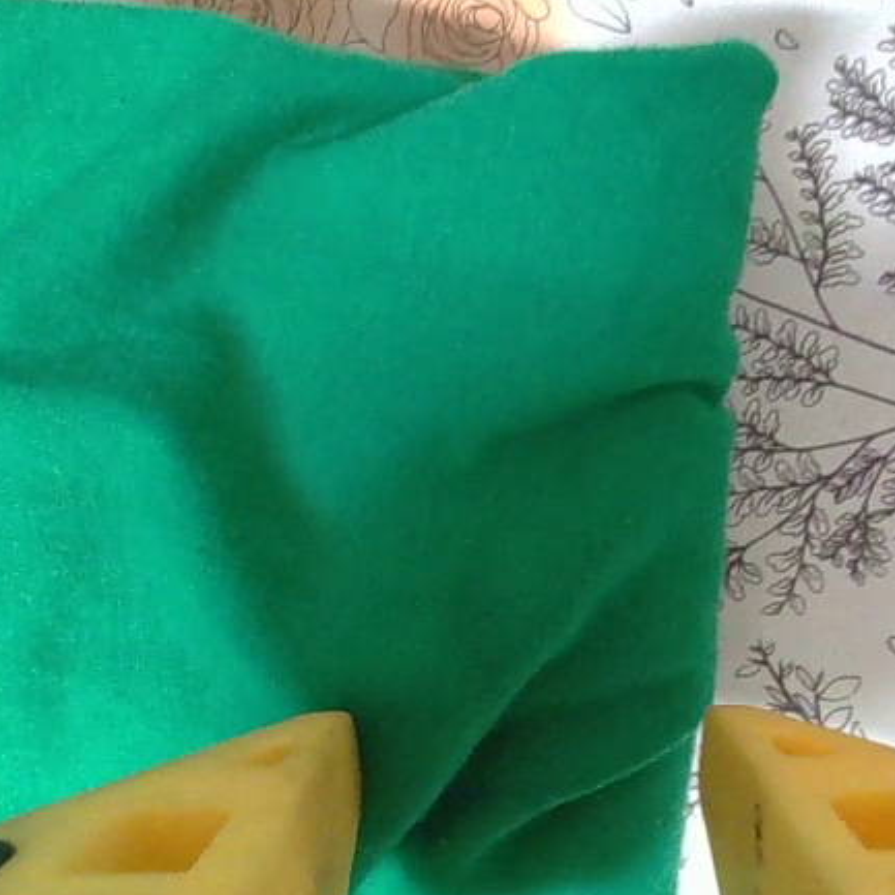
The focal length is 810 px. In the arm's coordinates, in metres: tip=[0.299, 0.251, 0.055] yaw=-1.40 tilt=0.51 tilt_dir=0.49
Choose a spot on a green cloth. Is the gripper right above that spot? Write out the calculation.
Green cloth: at (292, 373)
Where the gripper would land: (553, 700)
Error right in the picture: about -0.037 m
Error up in the picture: about 0.048 m
Picture right, in the arm's axes = (cos(yaw), sin(yaw)) = (cos(-1.40), sin(-1.40)) = (0.170, -0.985)
Picture up, in the arm's axes = (-sin(yaw), cos(yaw)) = (0.985, 0.170)
Move = error right * picture right + error up * picture up = -0.037 * (0.170, -0.985) + 0.048 * (0.985, 0.170) = (0.041, 0.045) m
Goal = tip + move = (0.299, 0.251) + (0.041, 0.045) = (0.340, 0.296) m
Length of the move = sqrt(0.041^2 + 0.045^2) = 0.061 m
Lined up (within 0.02 m)? 0.061 >= 0.02, so no
